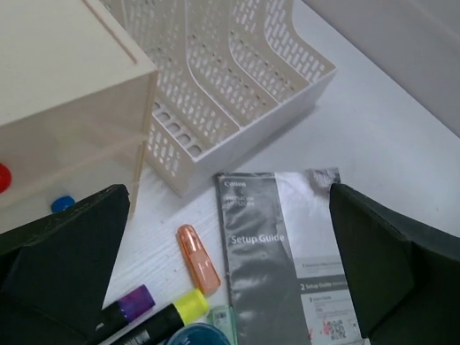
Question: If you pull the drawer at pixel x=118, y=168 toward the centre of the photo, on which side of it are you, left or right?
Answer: Right.

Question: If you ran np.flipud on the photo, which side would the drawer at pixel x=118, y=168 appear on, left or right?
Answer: Left.

